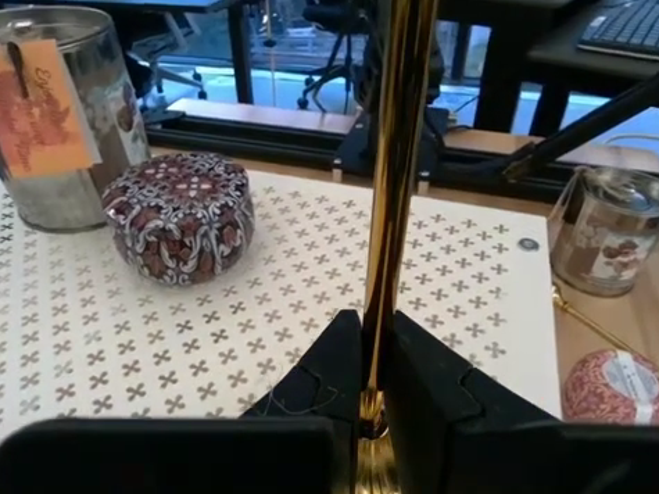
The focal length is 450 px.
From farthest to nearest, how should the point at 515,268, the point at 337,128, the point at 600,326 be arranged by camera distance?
the point at 337,128 > the point at 600,326 > the point at 515,268

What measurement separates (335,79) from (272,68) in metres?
0.420

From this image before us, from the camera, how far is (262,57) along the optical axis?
2972 mm

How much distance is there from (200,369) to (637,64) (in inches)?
32.10

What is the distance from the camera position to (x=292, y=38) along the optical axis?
312.2 centimetres

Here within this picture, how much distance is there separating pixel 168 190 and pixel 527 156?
0.433 meters

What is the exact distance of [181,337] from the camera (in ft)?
0.577

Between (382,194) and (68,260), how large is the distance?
0.628 feet

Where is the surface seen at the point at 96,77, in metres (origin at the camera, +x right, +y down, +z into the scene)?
(-0.107, -0.078, 0.204)

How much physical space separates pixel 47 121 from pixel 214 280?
9.5cm

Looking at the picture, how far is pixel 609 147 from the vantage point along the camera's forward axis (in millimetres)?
631

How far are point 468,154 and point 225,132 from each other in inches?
13.48

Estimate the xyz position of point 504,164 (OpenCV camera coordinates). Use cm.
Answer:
(20.2, -9.6, 52.1)

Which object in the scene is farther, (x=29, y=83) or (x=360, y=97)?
(x=360, y=97)

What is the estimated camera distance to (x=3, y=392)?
156mm

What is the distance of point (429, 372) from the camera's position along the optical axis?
0.072m

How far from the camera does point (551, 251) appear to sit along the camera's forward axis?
0.446 meters

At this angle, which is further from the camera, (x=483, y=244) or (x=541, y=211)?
(x=541, y=211)

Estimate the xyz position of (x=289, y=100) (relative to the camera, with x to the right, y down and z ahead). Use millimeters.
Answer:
(-253, -919, 2822)

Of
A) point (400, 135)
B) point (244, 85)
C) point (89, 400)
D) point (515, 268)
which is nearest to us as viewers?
point (400, 135)

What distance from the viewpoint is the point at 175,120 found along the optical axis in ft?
2.203

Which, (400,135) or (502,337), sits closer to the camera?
(400,135)

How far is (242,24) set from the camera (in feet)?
6.631
